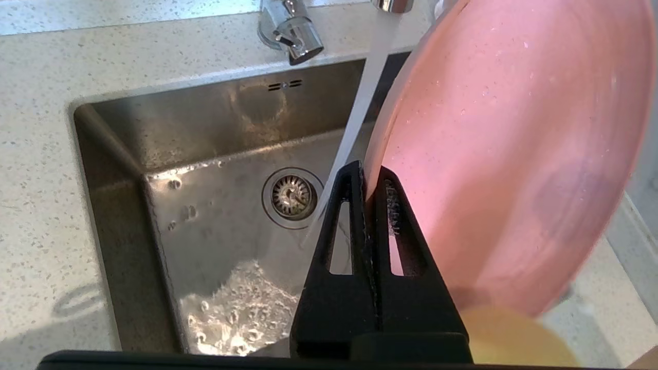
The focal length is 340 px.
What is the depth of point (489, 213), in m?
0.192
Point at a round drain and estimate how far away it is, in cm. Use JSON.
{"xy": [291, 184], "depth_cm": 63.1}
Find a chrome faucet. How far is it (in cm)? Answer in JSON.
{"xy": [286, 29], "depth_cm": 38.2}
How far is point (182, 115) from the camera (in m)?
0.460
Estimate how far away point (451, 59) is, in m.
0.137
